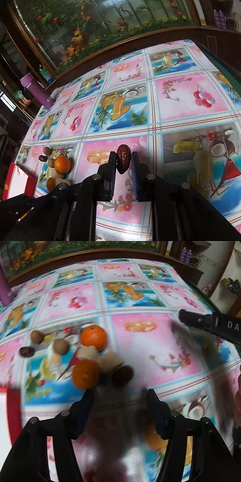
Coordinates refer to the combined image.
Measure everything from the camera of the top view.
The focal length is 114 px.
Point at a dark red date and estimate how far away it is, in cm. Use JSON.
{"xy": [123, 159], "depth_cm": 11.6}
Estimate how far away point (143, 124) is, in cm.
18.6
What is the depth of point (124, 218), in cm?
10.7
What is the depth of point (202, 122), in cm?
14.0
